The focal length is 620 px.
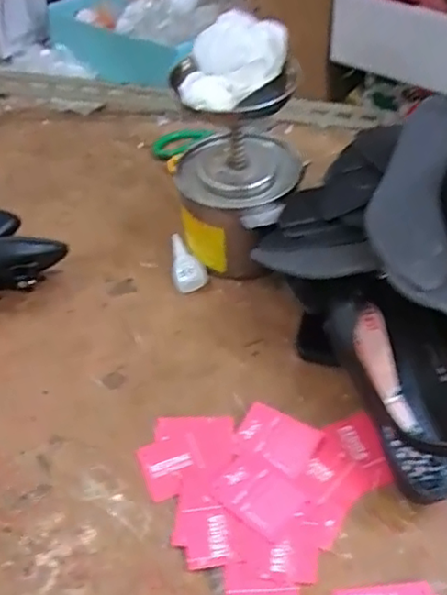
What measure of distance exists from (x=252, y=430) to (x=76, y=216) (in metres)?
0.420

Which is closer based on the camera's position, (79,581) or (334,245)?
(79,581)

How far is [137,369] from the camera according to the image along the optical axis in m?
0.642

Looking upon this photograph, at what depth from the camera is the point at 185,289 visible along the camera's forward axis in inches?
28.34

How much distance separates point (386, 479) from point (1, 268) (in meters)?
0.458

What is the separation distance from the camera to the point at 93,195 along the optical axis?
0.860 m

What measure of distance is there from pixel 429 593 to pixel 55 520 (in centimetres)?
31.2

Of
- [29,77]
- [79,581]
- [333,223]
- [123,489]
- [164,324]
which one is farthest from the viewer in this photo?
[29,77]

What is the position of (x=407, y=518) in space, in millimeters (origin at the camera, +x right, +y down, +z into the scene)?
(154, 186, 512)

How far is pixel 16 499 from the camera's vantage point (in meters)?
0.551

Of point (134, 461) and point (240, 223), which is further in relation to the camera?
point (240, 223)

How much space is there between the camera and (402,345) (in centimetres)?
55.9

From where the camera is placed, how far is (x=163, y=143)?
0.925 metres

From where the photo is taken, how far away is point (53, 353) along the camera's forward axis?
2.204 ft

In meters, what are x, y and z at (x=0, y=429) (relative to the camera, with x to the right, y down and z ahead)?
(-0.215, 0.128, 0.601)

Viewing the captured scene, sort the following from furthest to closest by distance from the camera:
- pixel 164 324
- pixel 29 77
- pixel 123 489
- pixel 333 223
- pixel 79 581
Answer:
pixel 29 77 → pixel 164 324 → pixel 333 223 → pixel 123 489 → pixel 79 581

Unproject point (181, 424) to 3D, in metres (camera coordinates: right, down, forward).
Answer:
(-0.040, 0.120, 0.584)

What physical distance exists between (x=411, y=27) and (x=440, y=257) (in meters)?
0.427

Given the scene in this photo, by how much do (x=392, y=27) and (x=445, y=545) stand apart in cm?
66.3

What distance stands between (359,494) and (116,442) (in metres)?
0.226

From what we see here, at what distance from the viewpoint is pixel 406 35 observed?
834mm

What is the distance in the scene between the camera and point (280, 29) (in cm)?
62.1

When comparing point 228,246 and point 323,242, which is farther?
point 228,246
